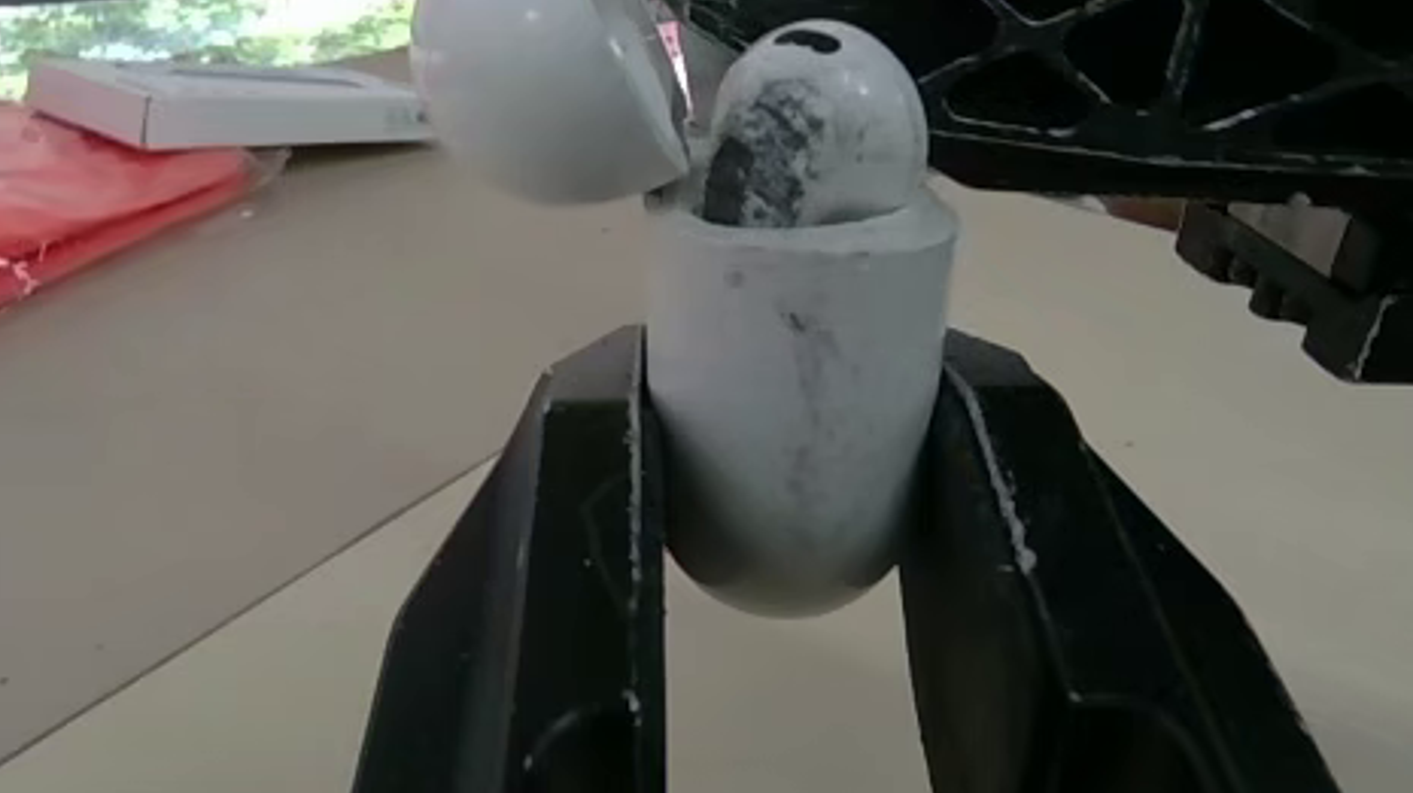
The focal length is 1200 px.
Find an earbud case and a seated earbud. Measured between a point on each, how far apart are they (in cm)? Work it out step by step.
Earbud case: pixel (797, 429), depth: about 7.4 cm
Seated earbud: pixel (815, 123), depth: about 7.1 cm
Gap in the image plane: about 1.8 cm
Depth gap = 7.4 - 7.1 = 0.3 cm
Straight-line distance = sqrt(gap in the image plane^2 + depth gap^2) = sqrt(1.8^2 + 0.3^2) = 1.8 cm
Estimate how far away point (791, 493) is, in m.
0.075
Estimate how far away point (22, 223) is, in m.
0.405
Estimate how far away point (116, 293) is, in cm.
40.5
